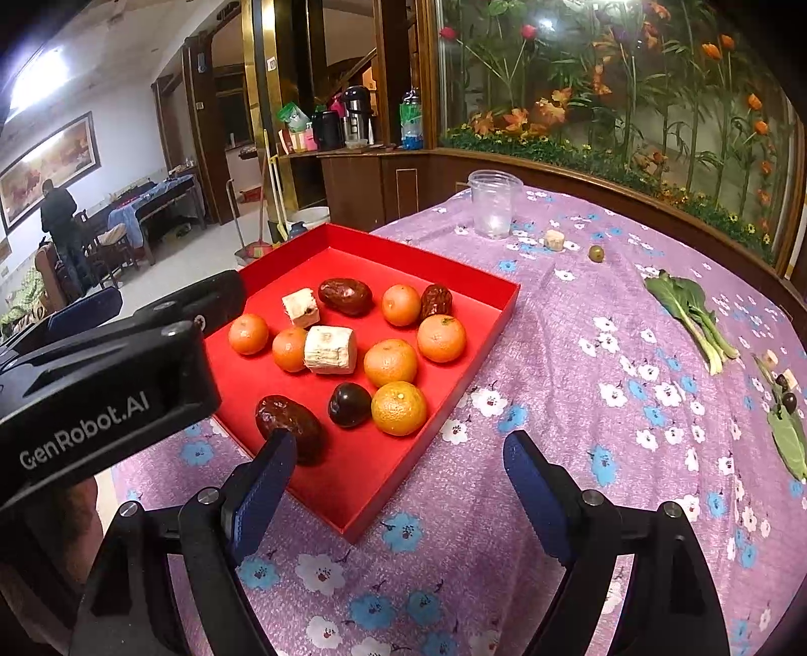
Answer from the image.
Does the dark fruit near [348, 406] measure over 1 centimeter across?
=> yes
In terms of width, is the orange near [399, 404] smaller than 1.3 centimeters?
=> no
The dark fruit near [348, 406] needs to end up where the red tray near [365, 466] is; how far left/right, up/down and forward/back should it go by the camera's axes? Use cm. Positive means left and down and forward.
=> (-1.0, 3.5, -0.8)
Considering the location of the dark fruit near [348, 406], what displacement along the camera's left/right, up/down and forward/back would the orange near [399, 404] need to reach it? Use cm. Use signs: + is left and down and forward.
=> (3.0, 0.3, 0.8)
